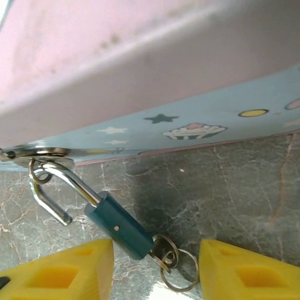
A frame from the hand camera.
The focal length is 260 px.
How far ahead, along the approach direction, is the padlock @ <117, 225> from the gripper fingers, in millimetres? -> ~6mm
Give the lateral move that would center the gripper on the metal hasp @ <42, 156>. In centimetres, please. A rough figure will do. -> left: 4cm
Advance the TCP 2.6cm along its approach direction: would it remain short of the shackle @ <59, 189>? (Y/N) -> Y
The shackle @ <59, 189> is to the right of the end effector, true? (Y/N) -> N
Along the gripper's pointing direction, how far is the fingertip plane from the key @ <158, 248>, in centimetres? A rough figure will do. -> ~1cm
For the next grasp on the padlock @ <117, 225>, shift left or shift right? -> left
